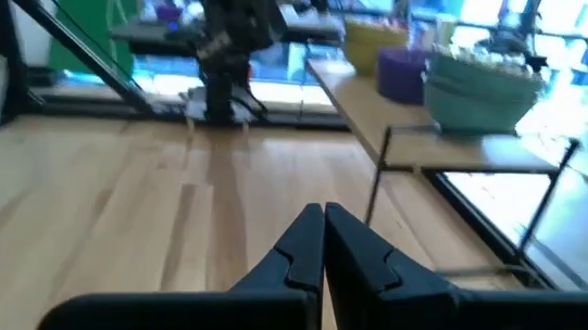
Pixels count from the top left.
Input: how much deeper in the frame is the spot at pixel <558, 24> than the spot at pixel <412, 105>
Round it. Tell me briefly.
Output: Depth difference is 285 cm.
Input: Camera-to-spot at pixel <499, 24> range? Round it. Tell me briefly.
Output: Somewhere near 324 cm.
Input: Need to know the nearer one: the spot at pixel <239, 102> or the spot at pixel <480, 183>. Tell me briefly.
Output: The spot at pixel <480, 183> is closest.
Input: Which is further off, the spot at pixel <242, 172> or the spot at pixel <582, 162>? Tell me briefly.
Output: The spot at pixel <582, 162> lies farther out.
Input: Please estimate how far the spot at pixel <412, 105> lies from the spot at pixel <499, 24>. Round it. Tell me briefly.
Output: approx 348 cm
